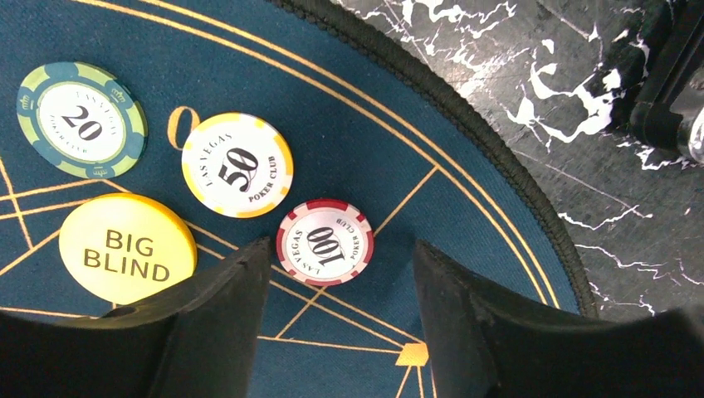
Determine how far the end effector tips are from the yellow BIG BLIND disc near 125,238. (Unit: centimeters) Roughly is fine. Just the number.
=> 8
